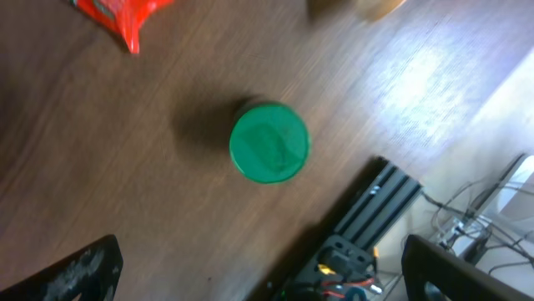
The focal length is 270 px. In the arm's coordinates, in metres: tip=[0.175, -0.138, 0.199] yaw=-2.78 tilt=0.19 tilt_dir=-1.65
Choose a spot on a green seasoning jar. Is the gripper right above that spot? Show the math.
Green seasoning jar: pixel (269, 137)
Going straight down, the gripper lands at: (252, 153)
Gap right in the image ≈ 0.013 m
Gap up in the image ≈ 0.013 m
Image right, in the arm's axes = (cos(yaw), sin(yaw)) = (cos(-2.78), sin(-2.78)) = (-0.935, -0.354)
Image up, in the arm's axes = (-sin(yaw), cos(yaw)) = (0.354, -0.935)
Move = gap right · image right + gap up · image up = 0.013 · (-0.935, -0.354) + 0.013 · (0.354, -0.935) = (-0.008, -0.017) m
Goal = tip + move = (0.175, -0.138) + (-0.008, -0.017) = (0.167, -0.155) m
Length of the move = √((-0.008)² + (-0.017)²) = 0.019 m
Lined up (within 0.02 m)? 0.019 < 0.02, so yes
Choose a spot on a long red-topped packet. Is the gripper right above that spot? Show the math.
Long red-topped packet: pixel (123, 15)
Going straight down, the gripper lands at: (252, 153)
Gap right in the image ≈ -0.111 m
Gap up in the image ≈ 0.111 m
Image right, in the arm's axes = (cos(yaw), sin(yaw)) = (cos(-2.78), sin(-2.78)) = (-0.935, -0.354)
Image up, in the arm's axes = (-sin(yaw), cos(yaw)) = (0.354, -0.935)
Move = gap right · image right + gap up · image up = -0.111 · (-0.935, -0.354) + 0.111 · (0.354, -0.935) = (0.143, -0.064) m
Goal = tip + move = (0.175, -0.138) + (0.143, -0.064) = (0.318, -0.202) m
Length of the move = √(0.143² + (-0.064)²) = 0.157 m
Lined up (within 0.02 m)? 0.157 ≥ 0.02, so no
